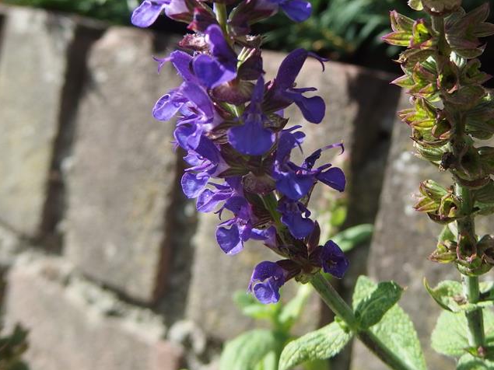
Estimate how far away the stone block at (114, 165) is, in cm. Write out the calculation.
Endpoints: (141, 32), (102, 284)
Actual size ≈ 10.4 cm
Size in the image = √((141 - 102)² + (284 - 32)²) = 255 px
Focal length ≈ 1130 px
Depth = focal length · actual size / size in the image = 1130 · 10.4 / 255 = 46.1 cm
